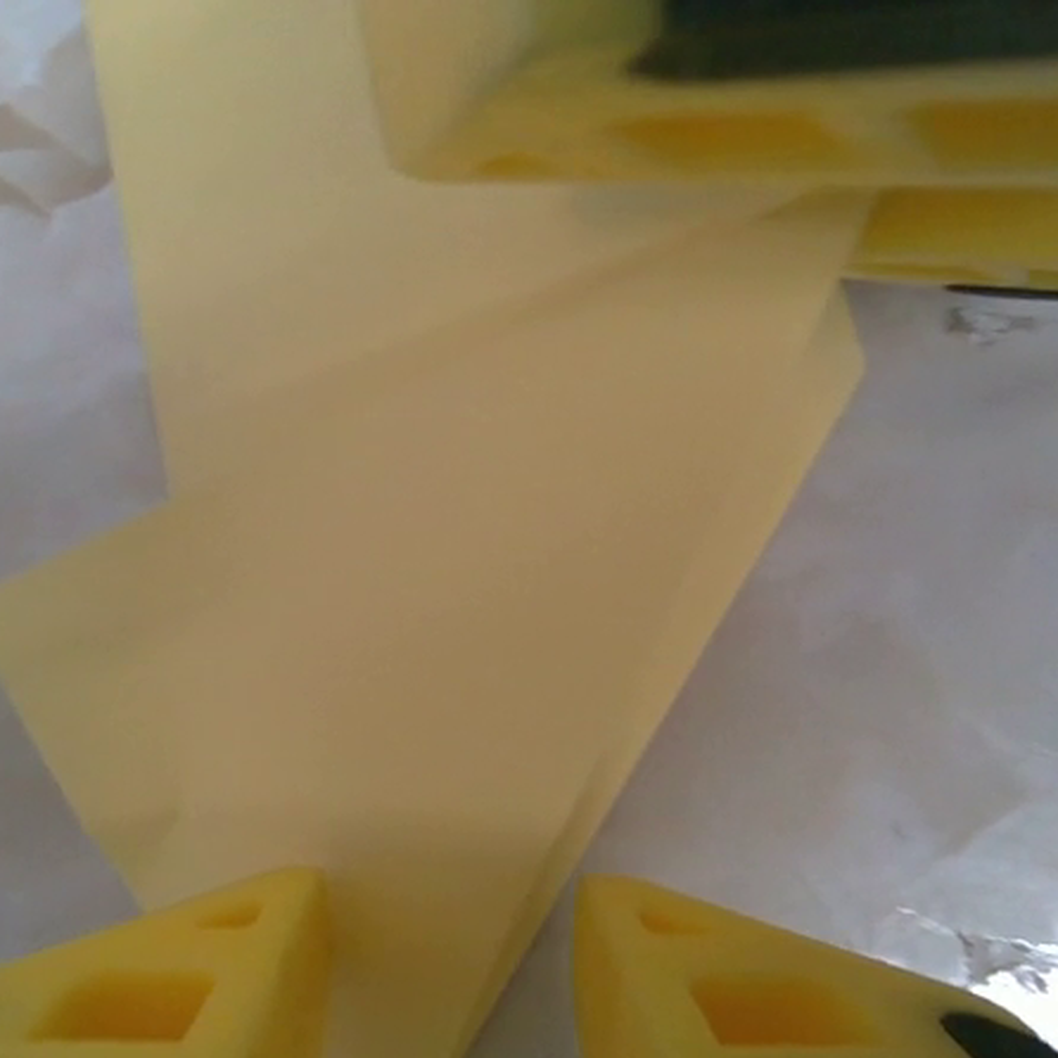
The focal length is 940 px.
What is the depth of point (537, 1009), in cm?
11.7
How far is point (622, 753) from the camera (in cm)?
11.9
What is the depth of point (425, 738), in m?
0.119
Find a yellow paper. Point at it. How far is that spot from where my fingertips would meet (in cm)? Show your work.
Where the fingertips would meet: pixel (452, 917), depth: about 9.4 cm
Yellow paper: pixel (361, 663), depth: about 12.1 cm
Ahead = object depth - fingertip depth = 12.1 - 9.4 = 2.7 cm
Right of the fingertips: about -1.2 cm
Down from the fingertips: about -2.3 cm
Straight-line distance = sqrt(ahead^2 + right^2 + down^2) = sqrt(2.7^2 + (-1.2)^2 + (-2.3)^2) = 3.7 cm
